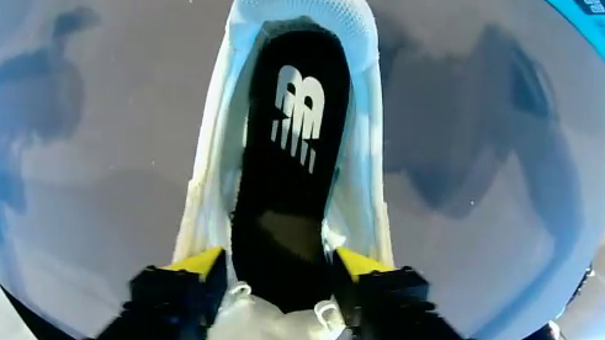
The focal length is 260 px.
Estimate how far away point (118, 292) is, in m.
0.242
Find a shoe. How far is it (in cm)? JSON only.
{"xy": [285, 186], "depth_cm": 15.3}
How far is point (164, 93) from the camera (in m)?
0.181
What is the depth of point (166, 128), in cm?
18.8
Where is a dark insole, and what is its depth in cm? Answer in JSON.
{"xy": [300, 94], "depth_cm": 14.0}
